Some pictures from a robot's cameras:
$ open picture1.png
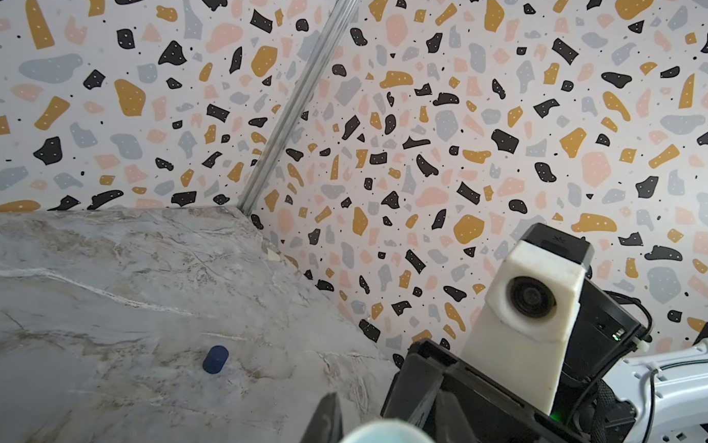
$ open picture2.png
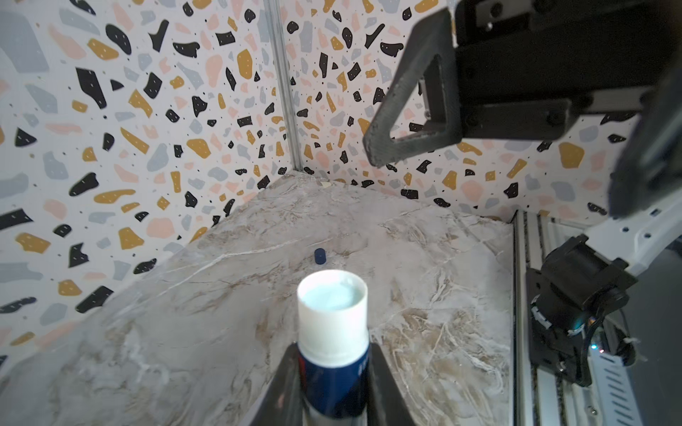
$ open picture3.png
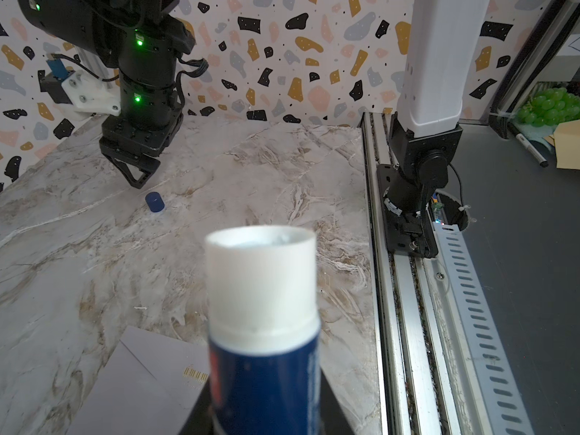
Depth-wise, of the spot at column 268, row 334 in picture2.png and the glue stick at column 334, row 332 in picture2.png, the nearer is the glue stick at column 334, row 332 in picture2.png.
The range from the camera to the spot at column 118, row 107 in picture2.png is forty-five centimetres.
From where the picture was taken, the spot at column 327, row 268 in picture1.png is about eighty-six centimetres away.
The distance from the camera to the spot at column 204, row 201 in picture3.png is forty-four centimetres.
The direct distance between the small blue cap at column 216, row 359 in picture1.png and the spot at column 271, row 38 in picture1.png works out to fifty-six centimetres.
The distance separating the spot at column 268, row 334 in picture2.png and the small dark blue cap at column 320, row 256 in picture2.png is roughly eighteen centimetres.
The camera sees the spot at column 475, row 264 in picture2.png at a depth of fifty-two centimetres.
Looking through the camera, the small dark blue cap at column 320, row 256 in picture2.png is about fifty-three centimetres away.
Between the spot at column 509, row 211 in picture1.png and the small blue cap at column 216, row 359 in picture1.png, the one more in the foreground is the small blue cap at column 216, row 359 in picture1.png.
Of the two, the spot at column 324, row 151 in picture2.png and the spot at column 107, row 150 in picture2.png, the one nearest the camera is the spot at column 107, row 150 in picture2.png.
